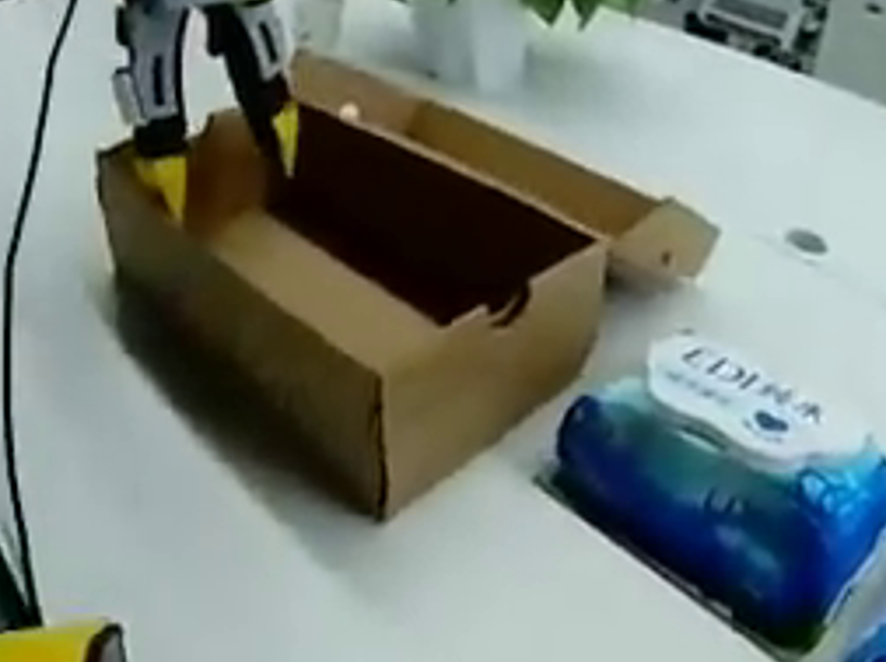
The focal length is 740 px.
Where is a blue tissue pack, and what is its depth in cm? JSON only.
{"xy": [698, 460], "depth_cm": 30.1}
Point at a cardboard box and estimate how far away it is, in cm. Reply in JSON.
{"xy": [404, 302], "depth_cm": 45.4}
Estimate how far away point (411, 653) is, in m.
0.265
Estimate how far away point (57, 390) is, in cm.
34.7
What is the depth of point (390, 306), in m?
0.450
